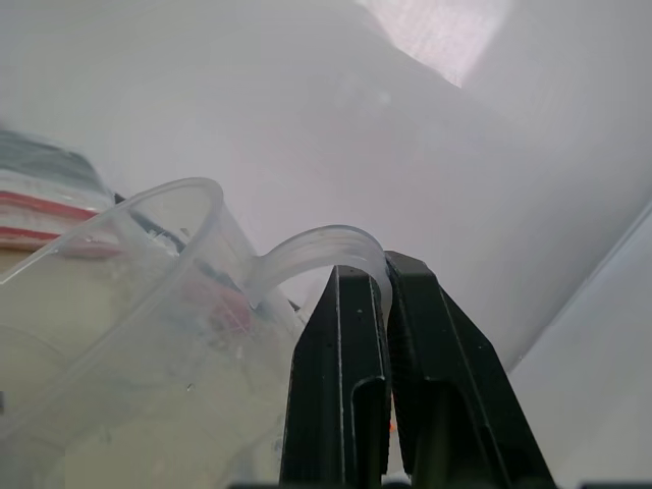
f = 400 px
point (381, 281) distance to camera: 7.9 cm
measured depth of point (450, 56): 61.7 cm
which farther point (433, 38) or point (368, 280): point (433, 38)
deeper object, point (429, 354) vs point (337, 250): point (337, 250)
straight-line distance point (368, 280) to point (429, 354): 2.0 cm
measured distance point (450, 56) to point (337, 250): 63.7 cm
